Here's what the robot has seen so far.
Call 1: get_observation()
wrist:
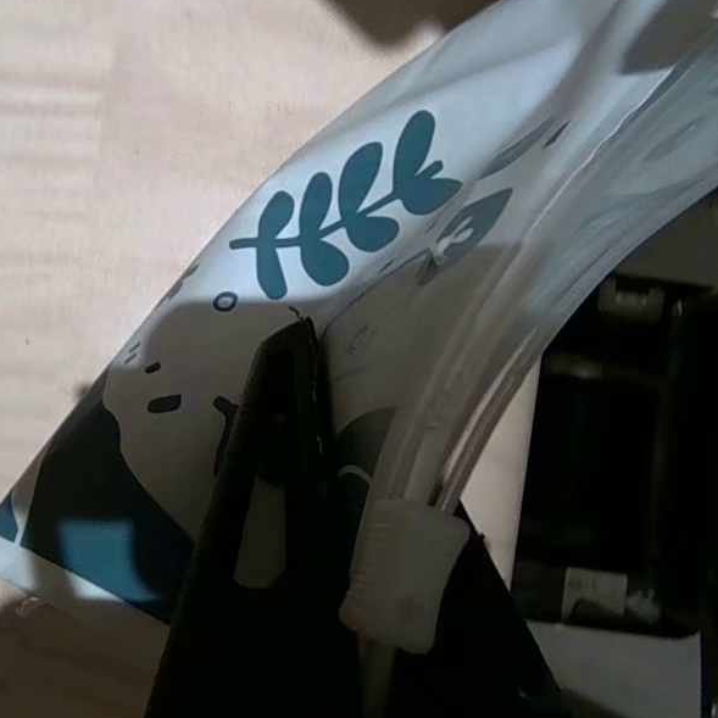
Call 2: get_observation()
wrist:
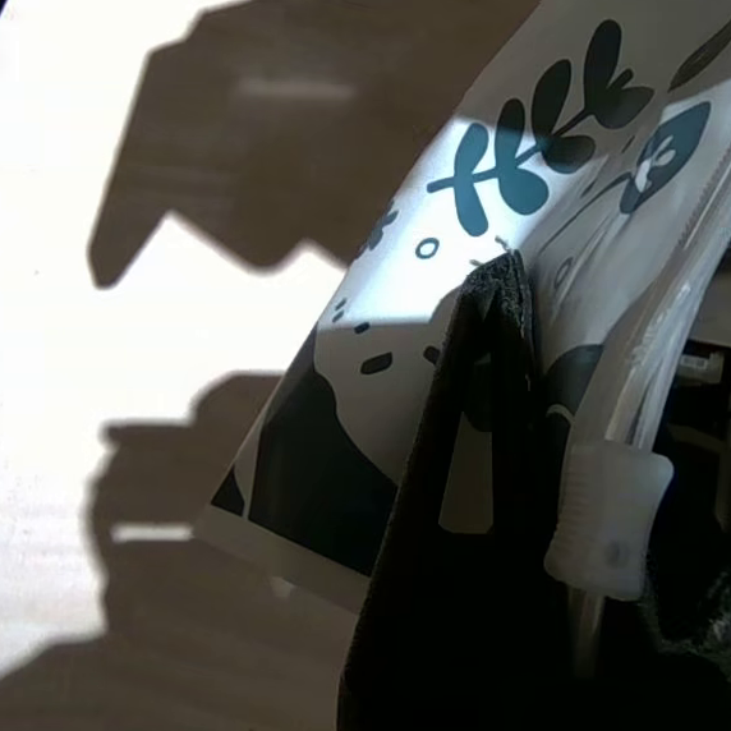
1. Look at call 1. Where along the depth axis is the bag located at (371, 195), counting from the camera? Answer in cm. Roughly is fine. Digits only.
14
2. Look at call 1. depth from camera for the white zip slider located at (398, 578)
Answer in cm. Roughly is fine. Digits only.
7
